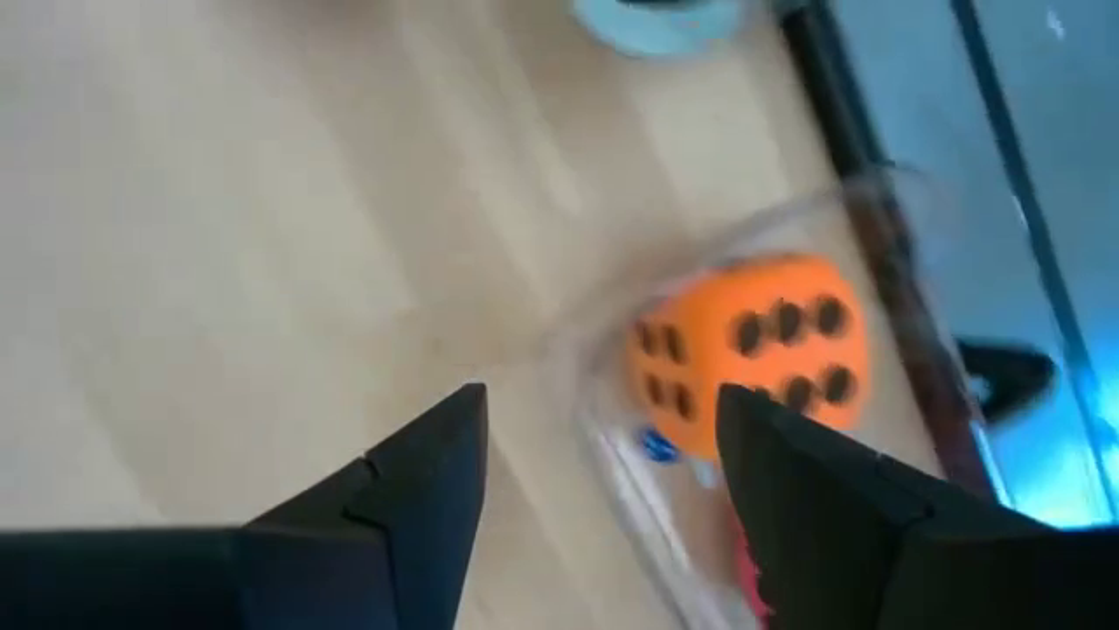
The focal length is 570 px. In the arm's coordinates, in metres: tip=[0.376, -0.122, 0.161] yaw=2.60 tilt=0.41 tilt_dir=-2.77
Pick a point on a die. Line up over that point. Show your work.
Die: pixel (759, 329)
Going straight down, the gripper lands at: (485, 340)
Error right in the image ≈ 0.099 m
Error up in the image ≈ 0.008 m
Image right, in the arm's axes = (cos(yaw), sin(yaw)) = (cos(2.60), sin(2.60)) = (-0.857, 0.516)
Image up, in the arm's axes = (-sin(yaw), cos(yaw)) = (-0.516, -0.857)
Move = error right × image right + error up × image up = 0.099 × (-0.857, 0.516) + 0.008 × (-0.516, -0.857) = (-0.089, 0.044) m
Goal = tip + move = (0.376, -0.122) + (-0.089, 0.044) = (0.287, -0.078) m
Distance to move = √((-0.089)² + 0.044²) = 0.099 m
Lined up before the move (within 0.02 m)? 0.099 ≥ 0.02, so no
